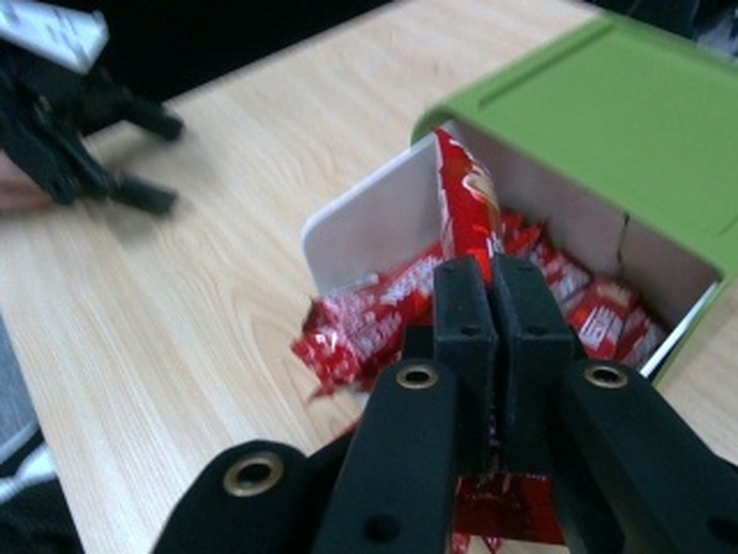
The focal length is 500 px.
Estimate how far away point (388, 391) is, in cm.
7.0
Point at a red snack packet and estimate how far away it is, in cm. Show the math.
Pixel: (607, 301)
Edge pixels: (574, 304), (622, 328)
Apparent size = sqrt((622 - 574)^2 + (328 - 304)^2) = 54 px
Physical size: about 2.2 cm
Depth = focal length * physical size / apparent size = 500 * 2.2 / 54 = 20.4 cm
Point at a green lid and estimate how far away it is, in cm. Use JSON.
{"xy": [697, 139], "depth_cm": 20.4}
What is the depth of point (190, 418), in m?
0.275
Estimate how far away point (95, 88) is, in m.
0.378
